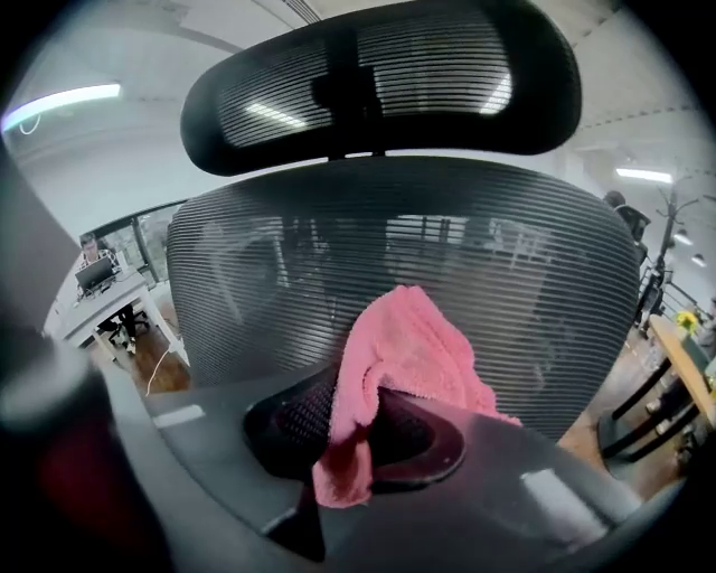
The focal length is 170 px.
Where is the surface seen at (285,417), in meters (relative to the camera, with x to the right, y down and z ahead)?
(-0.028, 0.053, 0.052)

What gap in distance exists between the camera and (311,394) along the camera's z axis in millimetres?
70

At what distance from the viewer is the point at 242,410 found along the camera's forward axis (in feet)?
0.133

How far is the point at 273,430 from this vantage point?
0.043 m

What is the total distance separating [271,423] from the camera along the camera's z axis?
4.4 centimetres

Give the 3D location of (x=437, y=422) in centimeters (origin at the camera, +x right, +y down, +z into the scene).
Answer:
(2.9, 5.2, 4.9)

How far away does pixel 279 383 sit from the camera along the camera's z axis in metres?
0.063

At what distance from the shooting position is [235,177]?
0.524ft

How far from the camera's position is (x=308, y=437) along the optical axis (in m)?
0.066

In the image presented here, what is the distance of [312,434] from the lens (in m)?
0.066

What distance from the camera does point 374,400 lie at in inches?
3.13

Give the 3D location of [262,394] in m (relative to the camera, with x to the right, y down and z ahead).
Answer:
(-0.037, 0.043, 0.052)
